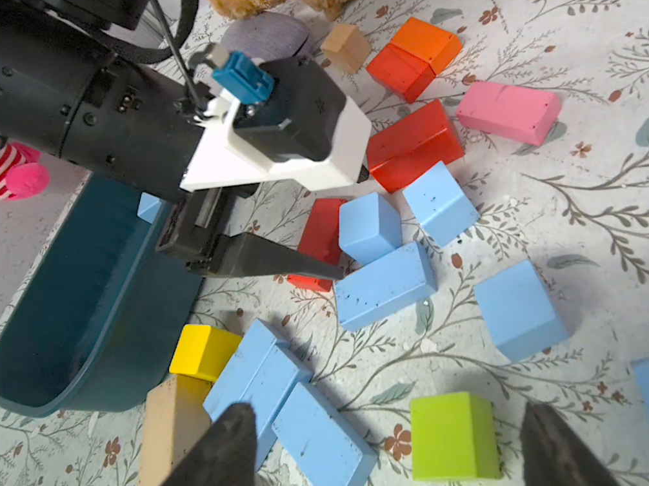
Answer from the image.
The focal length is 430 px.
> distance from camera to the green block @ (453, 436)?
184 mm
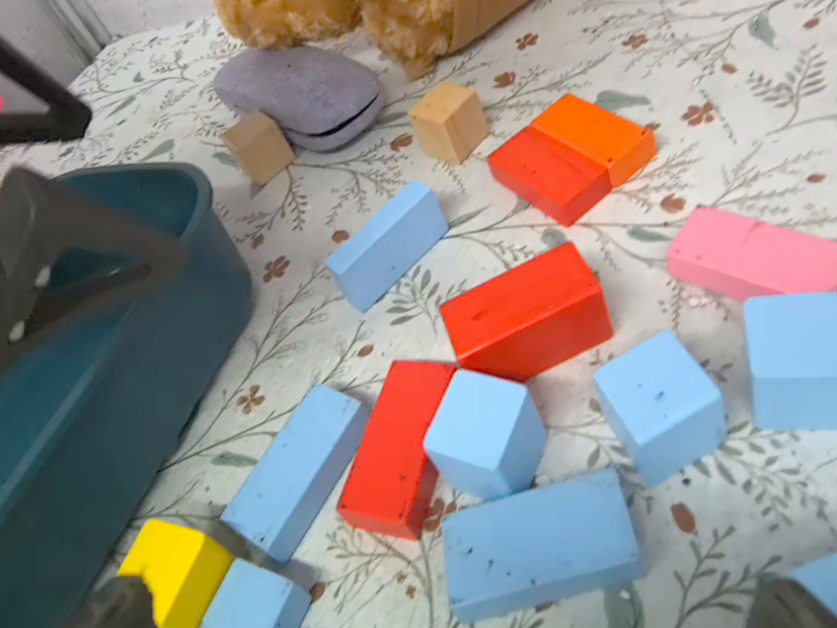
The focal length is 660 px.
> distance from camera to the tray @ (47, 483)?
242 mm
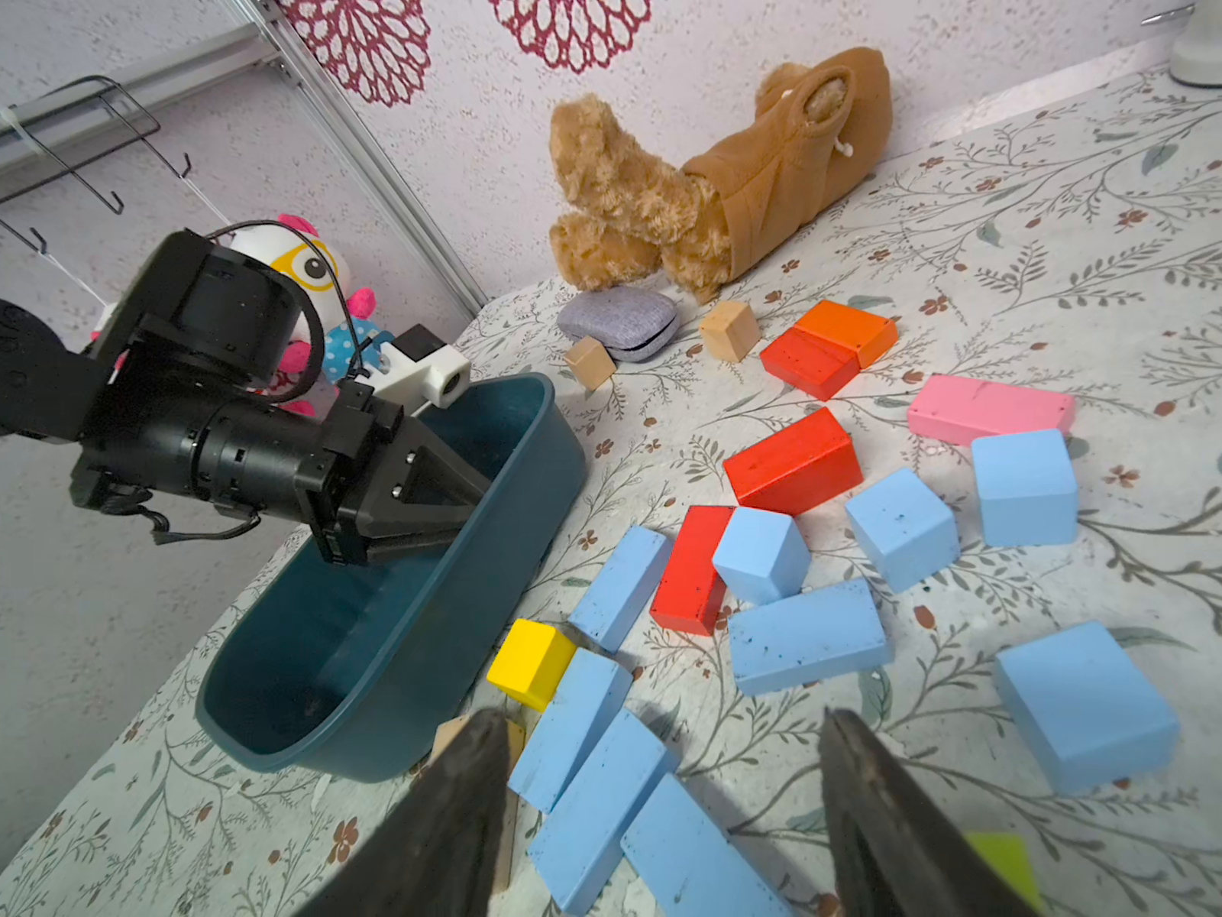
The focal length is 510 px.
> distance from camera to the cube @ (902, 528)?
199 mm
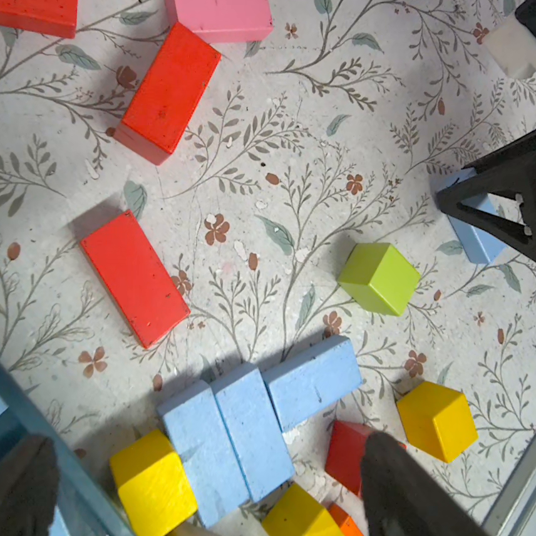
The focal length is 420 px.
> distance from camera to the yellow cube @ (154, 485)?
192 mm
